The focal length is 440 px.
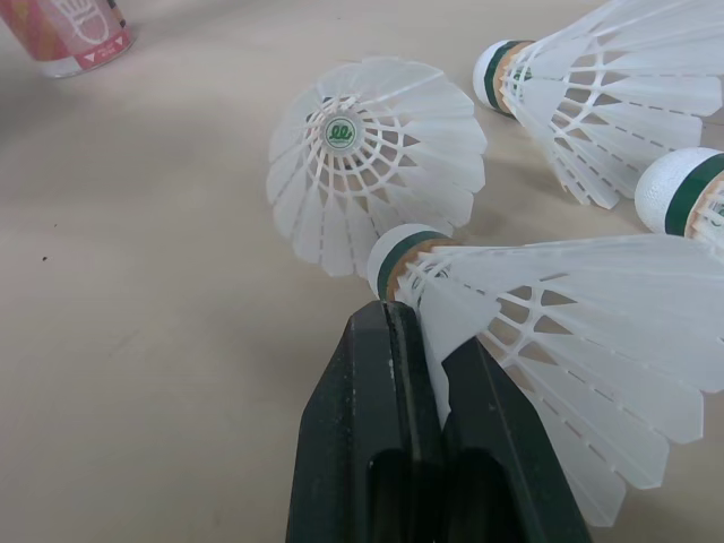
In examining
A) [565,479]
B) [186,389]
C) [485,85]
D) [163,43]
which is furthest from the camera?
[163,43]

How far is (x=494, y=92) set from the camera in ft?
0.574

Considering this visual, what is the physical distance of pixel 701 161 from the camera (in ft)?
0.373

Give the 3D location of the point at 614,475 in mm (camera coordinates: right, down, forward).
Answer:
(48, 38, 82)

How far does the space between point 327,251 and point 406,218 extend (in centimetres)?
2.9

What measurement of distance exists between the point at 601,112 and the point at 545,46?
0.099 ft

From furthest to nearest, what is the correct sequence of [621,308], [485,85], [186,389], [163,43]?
[163,43], [485,85], [186,389], [621,308]

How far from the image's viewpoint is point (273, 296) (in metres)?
0.138

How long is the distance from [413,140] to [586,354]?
3.54 inches

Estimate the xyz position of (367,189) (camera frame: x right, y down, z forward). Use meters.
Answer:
(0.001, -0.028, 0.147)

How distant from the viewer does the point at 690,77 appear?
13.5cm

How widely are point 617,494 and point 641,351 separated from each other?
2.7 centimetres

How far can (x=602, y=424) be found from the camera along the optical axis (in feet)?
0.280

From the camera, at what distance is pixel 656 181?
11.9 centimetres

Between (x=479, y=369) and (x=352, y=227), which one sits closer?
(x=479, y=369)

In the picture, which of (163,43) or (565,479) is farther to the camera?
(163,43)

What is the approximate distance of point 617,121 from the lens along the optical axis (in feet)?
0.462

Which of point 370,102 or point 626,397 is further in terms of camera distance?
point 370,102

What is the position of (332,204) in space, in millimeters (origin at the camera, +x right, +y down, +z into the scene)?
(-10, -22, 144)

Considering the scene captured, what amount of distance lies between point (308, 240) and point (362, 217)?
0.020 meters

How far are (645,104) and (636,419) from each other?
0.106 meters

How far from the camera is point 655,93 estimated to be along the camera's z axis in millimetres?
137

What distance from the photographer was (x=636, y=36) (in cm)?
13.3
